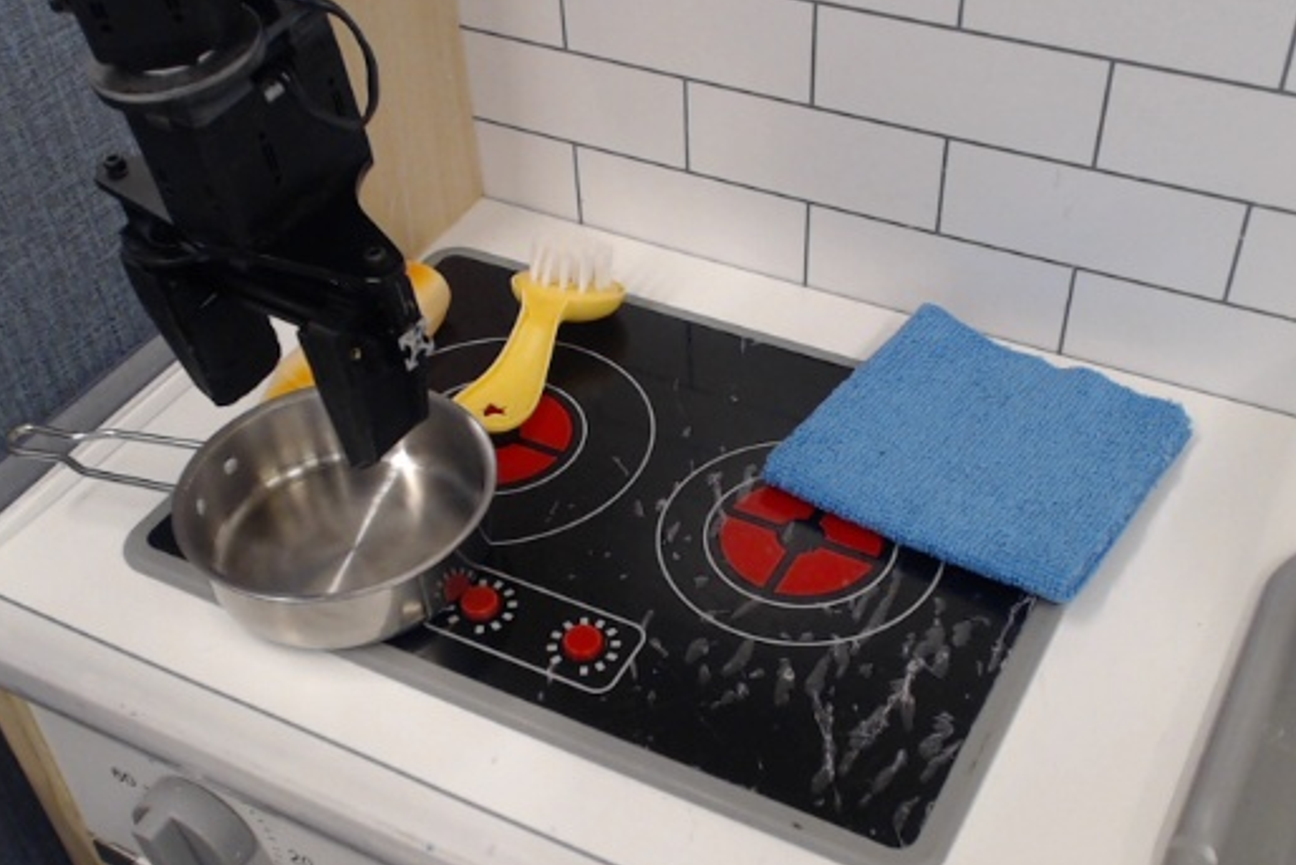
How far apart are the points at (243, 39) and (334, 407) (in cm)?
9.1
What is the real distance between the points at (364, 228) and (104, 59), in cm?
6.6
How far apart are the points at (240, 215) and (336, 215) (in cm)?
2.3
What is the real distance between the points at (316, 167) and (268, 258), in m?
0.028
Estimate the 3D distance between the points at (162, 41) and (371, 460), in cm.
11.4
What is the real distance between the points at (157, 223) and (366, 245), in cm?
7.4
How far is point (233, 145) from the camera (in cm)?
35.2
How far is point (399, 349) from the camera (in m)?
0.370
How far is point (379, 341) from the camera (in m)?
0.371
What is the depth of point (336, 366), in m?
0.372
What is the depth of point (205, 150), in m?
0.347
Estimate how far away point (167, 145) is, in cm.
35.4
